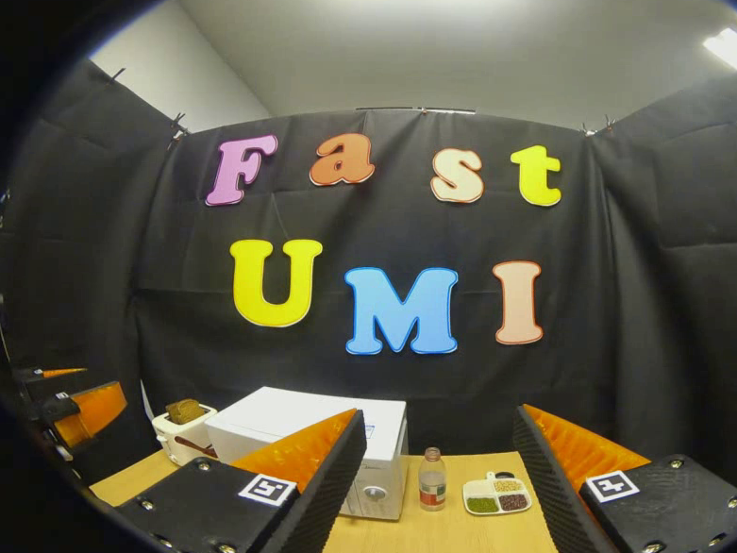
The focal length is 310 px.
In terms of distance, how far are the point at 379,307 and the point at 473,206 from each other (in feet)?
1.626

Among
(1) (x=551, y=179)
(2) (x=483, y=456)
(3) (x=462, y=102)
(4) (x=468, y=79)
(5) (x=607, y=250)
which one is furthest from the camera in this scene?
(3) (x=462, y=102)

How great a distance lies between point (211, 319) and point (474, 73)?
234.3cm

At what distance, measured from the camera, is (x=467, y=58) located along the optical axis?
152.4cm

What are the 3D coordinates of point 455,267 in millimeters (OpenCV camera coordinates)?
(274, -33, 932)

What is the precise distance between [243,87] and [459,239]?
2.319m

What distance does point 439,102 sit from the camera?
2043mm

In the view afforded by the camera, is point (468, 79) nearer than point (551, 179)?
No

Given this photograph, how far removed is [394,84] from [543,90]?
114.6 centimetres

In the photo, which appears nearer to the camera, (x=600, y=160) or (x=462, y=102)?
(x=600, y=160)

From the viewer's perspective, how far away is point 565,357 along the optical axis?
2.704 feet

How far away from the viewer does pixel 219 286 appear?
3.305 feet

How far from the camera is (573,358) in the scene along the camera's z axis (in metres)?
0.816

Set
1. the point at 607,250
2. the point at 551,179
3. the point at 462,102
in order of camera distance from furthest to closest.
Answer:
1. the point at 462,102
2. the point at 551,179
3. the point at 607,250

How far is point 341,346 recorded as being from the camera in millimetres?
940

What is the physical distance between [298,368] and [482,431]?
653mm

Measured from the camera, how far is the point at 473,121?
1.023m

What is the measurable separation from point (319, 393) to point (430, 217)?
29.76 inches

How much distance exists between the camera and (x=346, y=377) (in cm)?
92.4

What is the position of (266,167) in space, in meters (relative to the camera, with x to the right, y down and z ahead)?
(-0.413, -0.468, 1.060)

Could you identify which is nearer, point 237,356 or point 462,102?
point 237,356

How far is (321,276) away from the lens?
38.40 inches

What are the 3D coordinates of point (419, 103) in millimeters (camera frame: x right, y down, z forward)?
(326, -1614, 2087)
